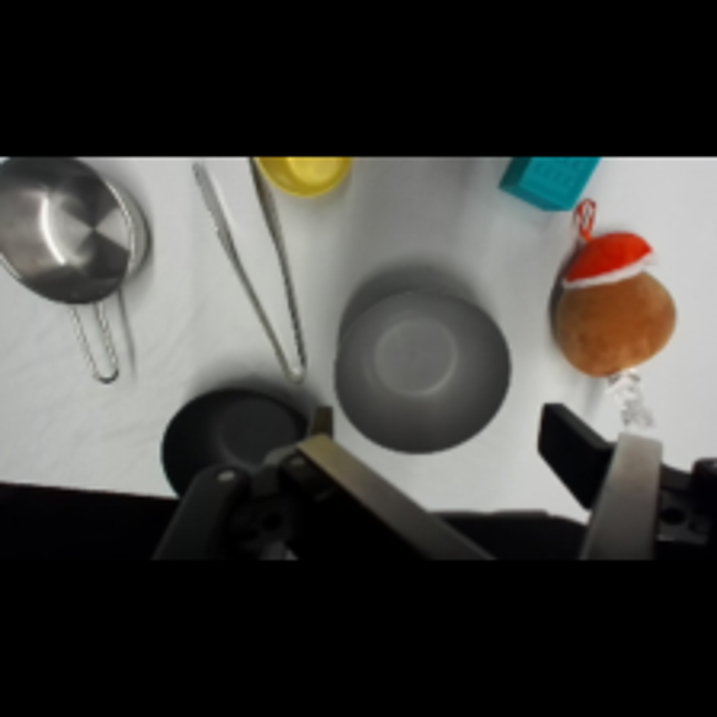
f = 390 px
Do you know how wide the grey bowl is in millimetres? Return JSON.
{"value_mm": 175}

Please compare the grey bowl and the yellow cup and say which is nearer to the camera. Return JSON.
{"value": "yellow cup"}

